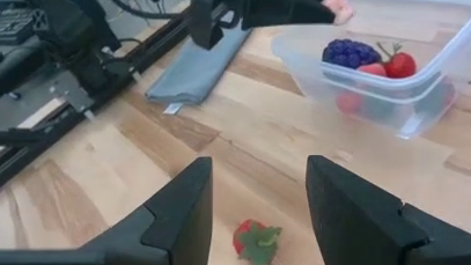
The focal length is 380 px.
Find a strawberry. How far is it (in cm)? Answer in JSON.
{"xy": [255, 236], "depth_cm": 31.1}
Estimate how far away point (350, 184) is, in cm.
8.4
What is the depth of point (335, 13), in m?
0.335
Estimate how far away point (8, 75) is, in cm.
92.1
